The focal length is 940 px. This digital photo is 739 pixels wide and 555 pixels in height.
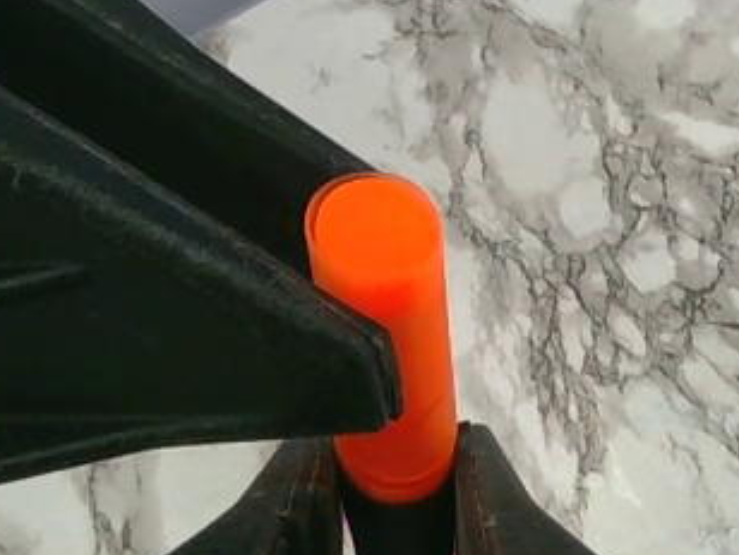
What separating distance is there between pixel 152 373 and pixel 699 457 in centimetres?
28.6

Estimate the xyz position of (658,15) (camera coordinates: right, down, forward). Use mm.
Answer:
(144, -130, 463)

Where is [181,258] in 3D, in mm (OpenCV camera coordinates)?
(-19, -2, 100)

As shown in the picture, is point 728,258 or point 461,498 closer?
point 461,498

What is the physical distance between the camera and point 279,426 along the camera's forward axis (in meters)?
0.110

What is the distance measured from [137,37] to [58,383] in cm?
4.3

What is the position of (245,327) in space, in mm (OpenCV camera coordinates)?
(-13, 6, 103)

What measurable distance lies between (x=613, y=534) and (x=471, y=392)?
85 millimetres

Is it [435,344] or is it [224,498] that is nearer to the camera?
[435,344]

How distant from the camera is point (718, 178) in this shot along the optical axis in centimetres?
40.3

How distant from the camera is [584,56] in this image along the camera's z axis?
0.467 m

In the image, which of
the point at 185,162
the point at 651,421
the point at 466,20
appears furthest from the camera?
the point at 466,20

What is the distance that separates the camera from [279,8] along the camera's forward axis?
1.878 ft

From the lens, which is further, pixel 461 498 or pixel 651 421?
pixel 651 421

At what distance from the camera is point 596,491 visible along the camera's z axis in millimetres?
354

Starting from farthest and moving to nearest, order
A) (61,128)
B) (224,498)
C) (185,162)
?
(224,498)
(185,162)
(61,128)

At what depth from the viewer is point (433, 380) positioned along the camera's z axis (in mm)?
114

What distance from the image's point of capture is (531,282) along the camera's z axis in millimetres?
412

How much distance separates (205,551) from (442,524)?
0.149ft

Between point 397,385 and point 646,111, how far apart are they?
0.363m

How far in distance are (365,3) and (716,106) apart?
21.6 centimetres

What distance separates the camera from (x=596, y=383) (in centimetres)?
37.6

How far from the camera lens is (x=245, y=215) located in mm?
127
